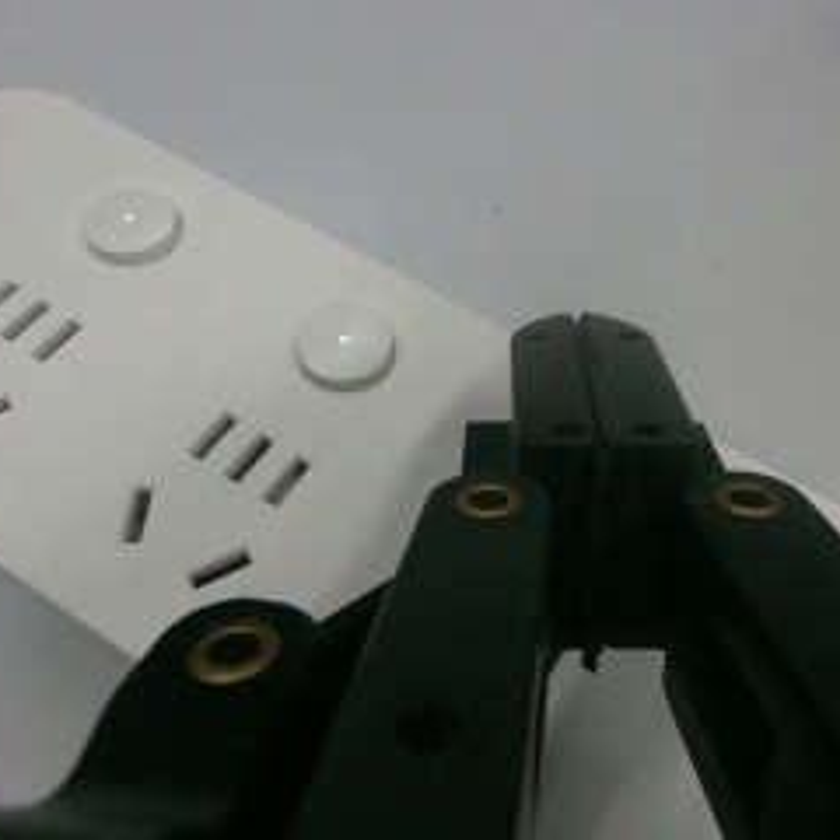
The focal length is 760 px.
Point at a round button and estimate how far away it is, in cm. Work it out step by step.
Position in the image: (344, 344)
Edges: (295, 348), (393, 348)
Size in the image = 393 - 295 = 98 px
Real size: about 1.4 cm
Depth = focal length * real size / size in the image = 760 * 1.4 / 98 = 10.9 cm
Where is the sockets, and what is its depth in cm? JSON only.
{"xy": [236, 491], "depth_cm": 10.2}
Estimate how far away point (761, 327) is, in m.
0.164
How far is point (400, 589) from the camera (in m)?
0.063
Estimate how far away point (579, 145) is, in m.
0.187
